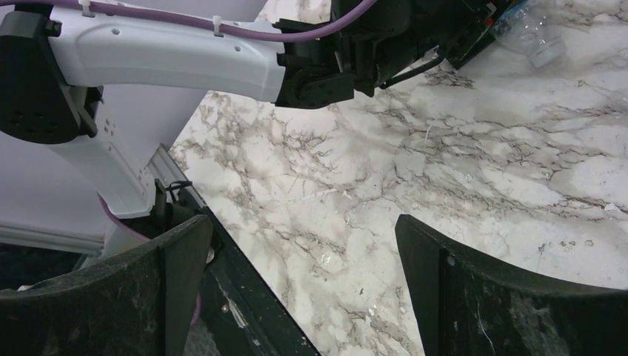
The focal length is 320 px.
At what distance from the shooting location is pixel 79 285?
0.231 ft

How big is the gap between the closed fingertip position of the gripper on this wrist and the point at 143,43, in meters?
0.216

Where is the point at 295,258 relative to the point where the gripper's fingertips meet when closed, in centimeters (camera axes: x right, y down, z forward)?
(-2.4, 9.4, 31.2)

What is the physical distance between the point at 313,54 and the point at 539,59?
267 mm

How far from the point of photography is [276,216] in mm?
507

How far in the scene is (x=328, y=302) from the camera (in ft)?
1.345

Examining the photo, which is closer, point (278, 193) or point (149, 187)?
point (149, 187)

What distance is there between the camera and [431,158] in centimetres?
39.6

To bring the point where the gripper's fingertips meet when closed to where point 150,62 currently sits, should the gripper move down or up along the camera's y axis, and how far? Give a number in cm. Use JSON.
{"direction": "up", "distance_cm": 11.8}

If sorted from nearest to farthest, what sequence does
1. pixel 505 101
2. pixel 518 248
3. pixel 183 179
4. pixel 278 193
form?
pixel 518 248
pixel 505 101
pixel 278 193
pixel 183 179

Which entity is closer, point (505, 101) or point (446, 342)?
point (446, 342)

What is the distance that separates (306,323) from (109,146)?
0.321 metres

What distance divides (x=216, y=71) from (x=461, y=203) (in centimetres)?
29.0

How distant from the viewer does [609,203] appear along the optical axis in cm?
28.8

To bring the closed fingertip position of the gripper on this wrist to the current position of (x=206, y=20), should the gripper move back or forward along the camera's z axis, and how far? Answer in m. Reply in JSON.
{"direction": "forward", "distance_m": 0.131}

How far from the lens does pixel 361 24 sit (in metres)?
0.270

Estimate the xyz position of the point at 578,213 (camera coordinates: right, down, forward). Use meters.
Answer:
(0.246, 0.031, 0.298)

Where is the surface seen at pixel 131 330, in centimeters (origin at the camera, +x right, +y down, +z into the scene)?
(-4.9, 4.0, 8.5)

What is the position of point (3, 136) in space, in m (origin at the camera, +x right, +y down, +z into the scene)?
(-0.593, -0.084, 0.602)

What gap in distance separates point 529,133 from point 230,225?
0.456 meters

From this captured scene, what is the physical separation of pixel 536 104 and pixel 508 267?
1.122ft

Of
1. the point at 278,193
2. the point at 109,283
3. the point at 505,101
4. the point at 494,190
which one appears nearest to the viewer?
the point at 109,283

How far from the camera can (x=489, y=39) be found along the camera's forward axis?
394 millimetres

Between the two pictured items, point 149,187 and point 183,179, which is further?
point 183,179

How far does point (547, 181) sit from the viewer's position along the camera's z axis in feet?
1.049

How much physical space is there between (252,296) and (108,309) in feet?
1.426

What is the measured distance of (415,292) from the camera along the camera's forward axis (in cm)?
12.4
